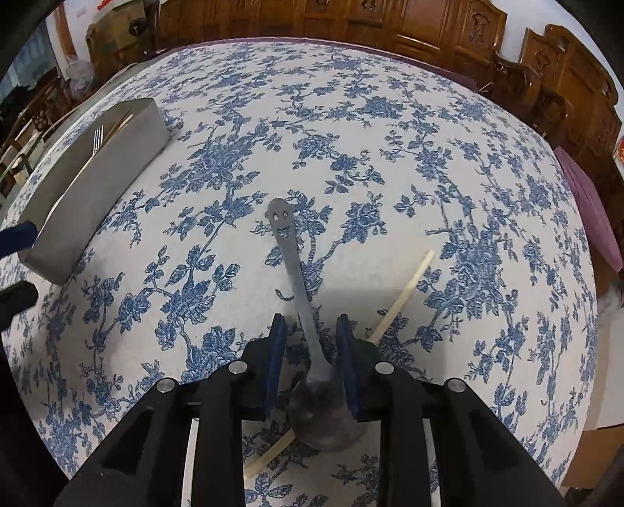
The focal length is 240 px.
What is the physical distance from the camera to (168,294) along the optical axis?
136 millimetres

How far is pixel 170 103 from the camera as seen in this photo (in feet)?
0.83

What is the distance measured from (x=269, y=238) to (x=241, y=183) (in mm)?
57

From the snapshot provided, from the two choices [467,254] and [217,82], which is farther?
[217,82]

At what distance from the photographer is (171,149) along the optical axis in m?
0.20

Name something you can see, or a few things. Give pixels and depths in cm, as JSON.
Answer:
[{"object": "single pale wooden chopstick", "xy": [406, 294], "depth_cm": 13.9}]

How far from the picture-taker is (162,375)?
11.4 cm

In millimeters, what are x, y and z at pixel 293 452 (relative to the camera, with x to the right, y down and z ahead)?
(-9, 102, 100)

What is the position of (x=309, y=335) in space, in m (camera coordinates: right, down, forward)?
(0.000, 0.039, 0.126)

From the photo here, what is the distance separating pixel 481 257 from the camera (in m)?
0.15

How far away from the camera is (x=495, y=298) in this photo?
5.38 inches

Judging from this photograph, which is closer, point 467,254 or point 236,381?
point 236,381

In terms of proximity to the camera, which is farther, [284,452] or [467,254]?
[467,254]

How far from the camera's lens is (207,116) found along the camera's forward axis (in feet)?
0.73

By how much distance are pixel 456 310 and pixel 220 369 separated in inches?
5.53

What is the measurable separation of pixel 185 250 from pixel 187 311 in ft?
0.14

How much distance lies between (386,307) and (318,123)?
0.610 ft

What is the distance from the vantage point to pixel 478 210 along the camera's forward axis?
0.17 m
